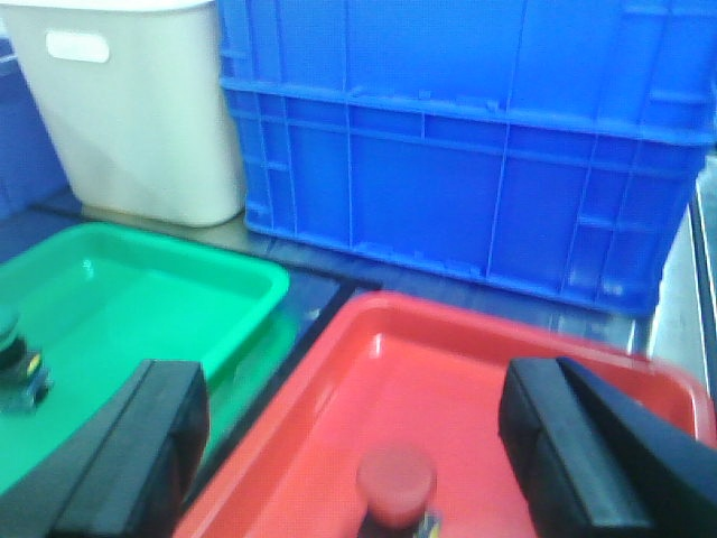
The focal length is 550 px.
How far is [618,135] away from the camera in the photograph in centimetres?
40.1

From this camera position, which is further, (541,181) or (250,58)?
(250,58)

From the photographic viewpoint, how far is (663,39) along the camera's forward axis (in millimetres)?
368

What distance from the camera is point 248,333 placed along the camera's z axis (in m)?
0.425

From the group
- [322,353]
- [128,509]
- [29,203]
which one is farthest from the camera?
[29,203]

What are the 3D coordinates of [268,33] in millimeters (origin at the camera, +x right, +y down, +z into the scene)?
(-76, -190, 483)

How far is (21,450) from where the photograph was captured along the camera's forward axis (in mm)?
372

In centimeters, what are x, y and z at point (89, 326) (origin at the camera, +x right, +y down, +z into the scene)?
(-22.9, 6.5, 48.0)

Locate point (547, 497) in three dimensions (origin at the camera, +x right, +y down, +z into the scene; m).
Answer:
(0.030, 0.038, 0.087)

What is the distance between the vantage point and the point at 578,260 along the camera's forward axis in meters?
0.471

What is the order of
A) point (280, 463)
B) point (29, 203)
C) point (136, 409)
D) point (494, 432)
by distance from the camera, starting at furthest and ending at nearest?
1. point (29, 203)
2. point (494, 432)
3. point (280, 463)
4. point (136, 409)

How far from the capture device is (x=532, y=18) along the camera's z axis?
0.393 m

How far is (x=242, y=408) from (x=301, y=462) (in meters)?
0.067

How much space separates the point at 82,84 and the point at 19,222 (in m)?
0.193

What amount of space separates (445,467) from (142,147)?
42.8 cm

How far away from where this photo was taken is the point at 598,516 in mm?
74

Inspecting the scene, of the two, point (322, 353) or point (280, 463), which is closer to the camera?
point (280, 463)

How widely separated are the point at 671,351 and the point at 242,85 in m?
0.427

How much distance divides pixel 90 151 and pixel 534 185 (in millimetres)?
462

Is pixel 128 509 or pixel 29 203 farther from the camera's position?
pixel 29 203

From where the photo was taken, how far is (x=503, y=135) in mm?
440

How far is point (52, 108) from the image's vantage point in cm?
59.0

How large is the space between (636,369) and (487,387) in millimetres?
101
